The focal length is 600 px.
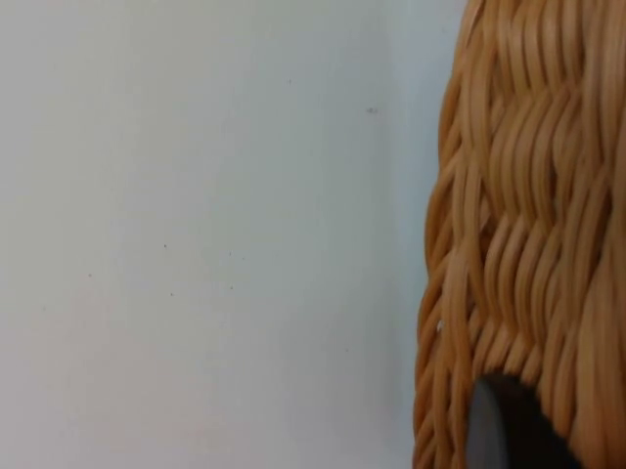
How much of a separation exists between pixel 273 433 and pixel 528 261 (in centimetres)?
22.2

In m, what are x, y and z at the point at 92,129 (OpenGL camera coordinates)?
(-0.086, 0.045, -0.233)

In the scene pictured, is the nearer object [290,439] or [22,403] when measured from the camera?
[22,403]

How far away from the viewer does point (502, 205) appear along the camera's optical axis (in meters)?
0.108

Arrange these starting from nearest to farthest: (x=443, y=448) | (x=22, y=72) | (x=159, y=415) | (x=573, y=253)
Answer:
(x=573, y=253) < (x=443, y=448) < (x=22, y=72) < (x=159, y=415)

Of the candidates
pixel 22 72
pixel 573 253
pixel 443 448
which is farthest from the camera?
pixel 22 72

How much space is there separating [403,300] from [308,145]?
0.104 metres

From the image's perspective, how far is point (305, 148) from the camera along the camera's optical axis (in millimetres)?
284

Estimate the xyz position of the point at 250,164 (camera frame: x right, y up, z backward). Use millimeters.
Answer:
(-30, 36, -270)

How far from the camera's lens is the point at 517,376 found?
0.109 meters

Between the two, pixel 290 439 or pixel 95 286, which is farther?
pixel 290 439

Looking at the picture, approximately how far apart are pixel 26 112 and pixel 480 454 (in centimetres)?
19.4

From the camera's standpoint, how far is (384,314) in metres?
0.324

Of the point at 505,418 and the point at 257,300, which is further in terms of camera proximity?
the point at 257,300

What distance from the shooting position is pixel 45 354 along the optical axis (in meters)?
0.234

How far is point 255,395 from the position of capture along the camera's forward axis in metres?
0.287

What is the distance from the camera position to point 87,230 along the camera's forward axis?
9.30 inches

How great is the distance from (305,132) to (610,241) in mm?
210

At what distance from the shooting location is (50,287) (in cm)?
23.2

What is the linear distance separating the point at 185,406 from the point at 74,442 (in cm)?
4.6

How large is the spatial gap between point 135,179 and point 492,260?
0.174m

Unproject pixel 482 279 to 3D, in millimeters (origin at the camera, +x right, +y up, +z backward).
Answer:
(31, -7, -113)

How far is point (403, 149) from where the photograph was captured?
31.7 centimetres
